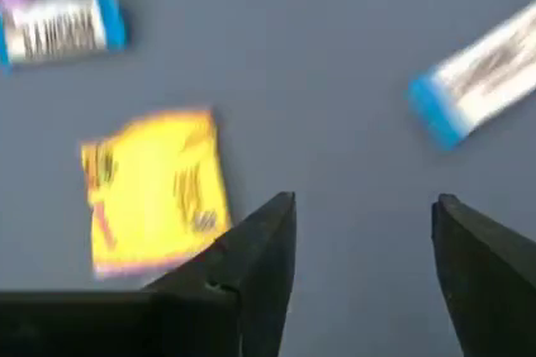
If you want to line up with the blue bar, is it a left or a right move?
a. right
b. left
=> a
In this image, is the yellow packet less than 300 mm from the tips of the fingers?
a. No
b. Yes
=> b
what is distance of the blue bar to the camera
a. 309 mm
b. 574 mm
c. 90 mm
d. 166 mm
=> d
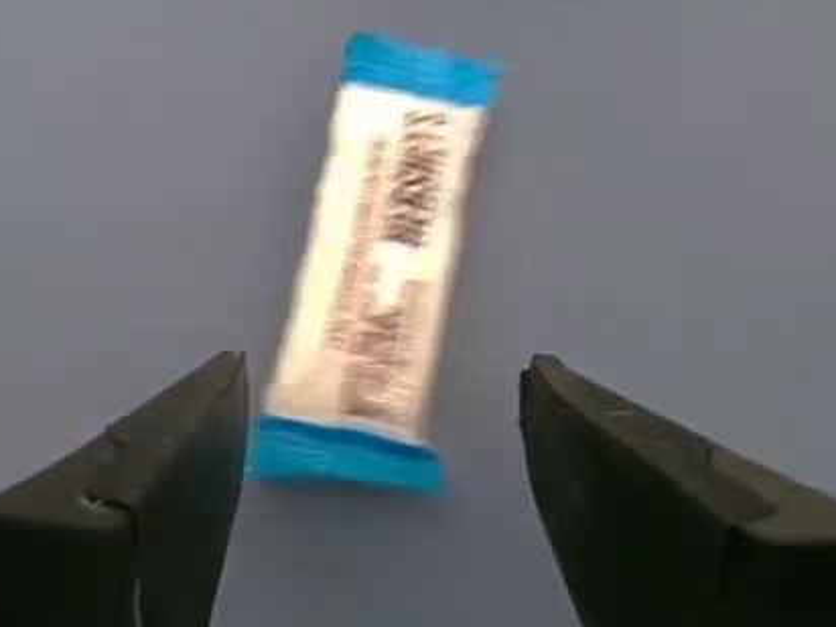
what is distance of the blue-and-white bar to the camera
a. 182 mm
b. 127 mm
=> b
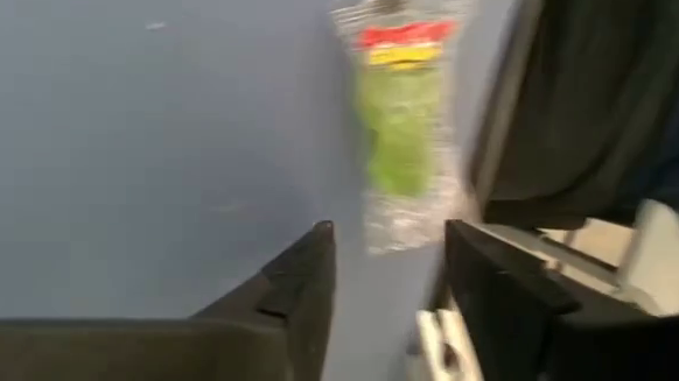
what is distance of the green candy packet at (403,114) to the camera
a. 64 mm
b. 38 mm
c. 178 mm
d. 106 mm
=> d
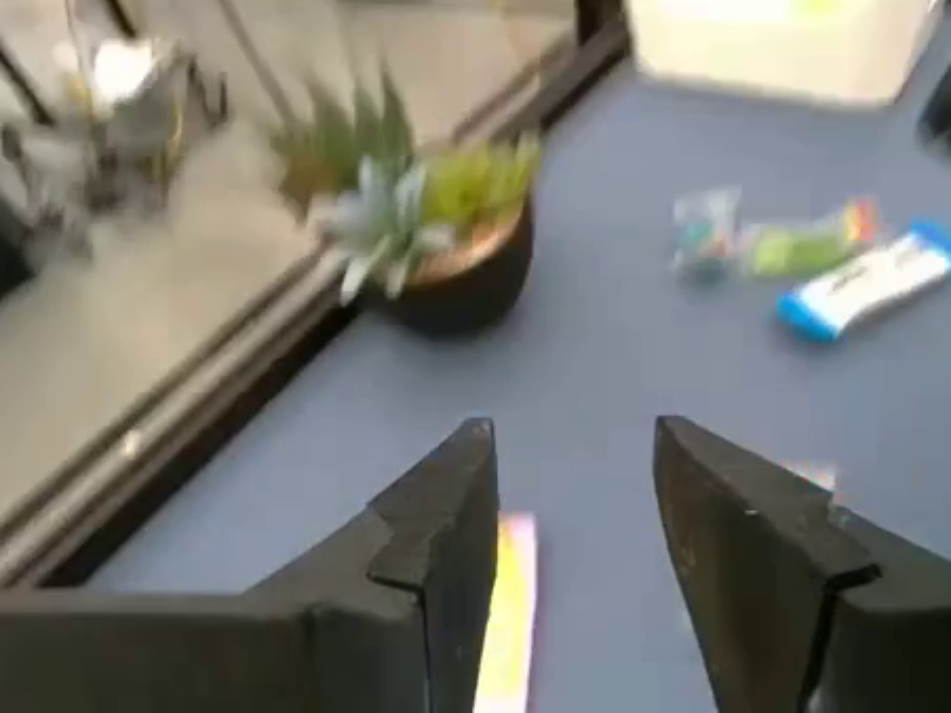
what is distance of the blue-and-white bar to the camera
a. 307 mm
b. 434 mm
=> a
